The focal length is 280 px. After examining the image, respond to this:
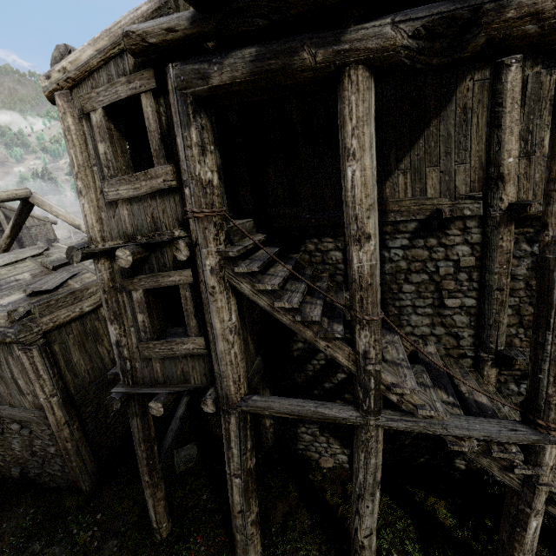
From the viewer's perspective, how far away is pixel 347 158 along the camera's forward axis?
3406 millimetres

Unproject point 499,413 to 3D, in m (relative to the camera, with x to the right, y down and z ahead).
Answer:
(3.84, 2.36, 4.83)

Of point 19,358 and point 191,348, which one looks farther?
point 19,358

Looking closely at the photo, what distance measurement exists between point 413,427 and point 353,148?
404 cm

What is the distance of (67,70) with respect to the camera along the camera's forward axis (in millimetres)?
4070

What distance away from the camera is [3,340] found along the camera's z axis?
7008mm

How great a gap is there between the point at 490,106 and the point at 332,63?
3.38 meters

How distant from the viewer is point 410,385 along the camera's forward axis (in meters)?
4.04

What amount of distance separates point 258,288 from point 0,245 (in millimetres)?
14709

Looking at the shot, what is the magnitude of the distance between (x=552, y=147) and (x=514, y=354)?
4.11 metres

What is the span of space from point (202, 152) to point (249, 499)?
248 inches

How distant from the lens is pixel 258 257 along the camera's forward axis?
4656 millimetres

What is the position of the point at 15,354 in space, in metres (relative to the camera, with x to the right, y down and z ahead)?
(-6.78, 1.98, 7.18)

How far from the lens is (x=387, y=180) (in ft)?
17.5

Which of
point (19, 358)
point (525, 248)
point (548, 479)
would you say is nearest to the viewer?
point (548, 479)

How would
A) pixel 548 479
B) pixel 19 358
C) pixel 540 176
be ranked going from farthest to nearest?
pixel 19 358 → pixel 540 176 → pixel 548 479

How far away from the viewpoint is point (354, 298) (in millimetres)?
3896

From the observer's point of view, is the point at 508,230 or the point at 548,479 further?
the point at 508,230

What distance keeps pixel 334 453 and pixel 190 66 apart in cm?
871

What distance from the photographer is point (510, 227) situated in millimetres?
5023

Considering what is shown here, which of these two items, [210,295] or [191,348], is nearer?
[210,295]

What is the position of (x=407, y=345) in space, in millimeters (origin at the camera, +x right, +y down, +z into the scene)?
(2772, 1437, 5934)

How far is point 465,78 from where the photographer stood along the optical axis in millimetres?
4645
